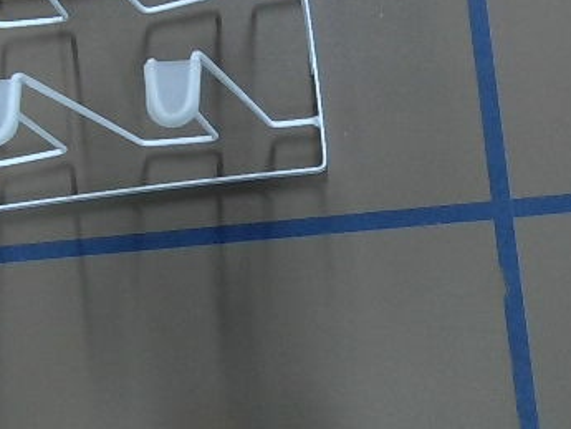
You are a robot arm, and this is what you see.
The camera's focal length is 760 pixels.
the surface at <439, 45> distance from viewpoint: 418 mm
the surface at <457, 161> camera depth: 415 mm
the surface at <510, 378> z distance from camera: 410 mm
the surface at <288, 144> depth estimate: 419 mm
